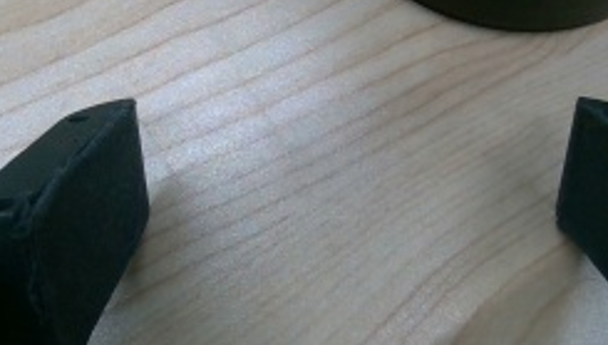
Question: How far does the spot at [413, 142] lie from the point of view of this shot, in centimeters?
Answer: 10.7 cm.

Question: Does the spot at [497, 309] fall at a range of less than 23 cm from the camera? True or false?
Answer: True.

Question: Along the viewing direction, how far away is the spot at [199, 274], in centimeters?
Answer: 9.8 cm.

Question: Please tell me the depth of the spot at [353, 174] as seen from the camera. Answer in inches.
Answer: 4.1 in.

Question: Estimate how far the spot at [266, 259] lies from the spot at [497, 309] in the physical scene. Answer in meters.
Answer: 0.042 m.

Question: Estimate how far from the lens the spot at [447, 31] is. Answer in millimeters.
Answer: 116 mm.

